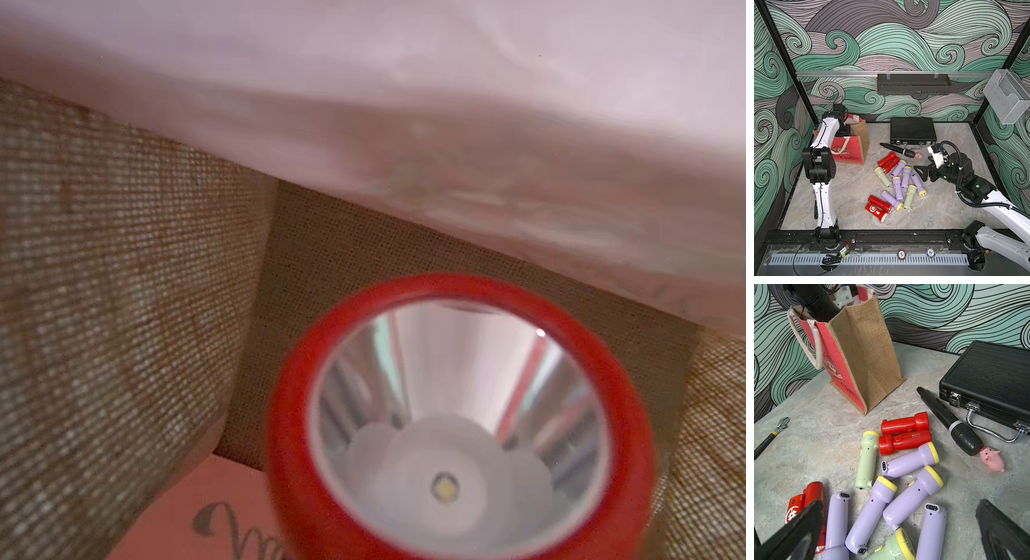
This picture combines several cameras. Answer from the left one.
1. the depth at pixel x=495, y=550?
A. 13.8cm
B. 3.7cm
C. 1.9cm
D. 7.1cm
D
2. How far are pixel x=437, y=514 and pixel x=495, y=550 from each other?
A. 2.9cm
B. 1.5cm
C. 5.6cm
B
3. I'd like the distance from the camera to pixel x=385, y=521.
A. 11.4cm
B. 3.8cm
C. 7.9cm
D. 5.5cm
C
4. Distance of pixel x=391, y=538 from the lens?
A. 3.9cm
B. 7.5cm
B
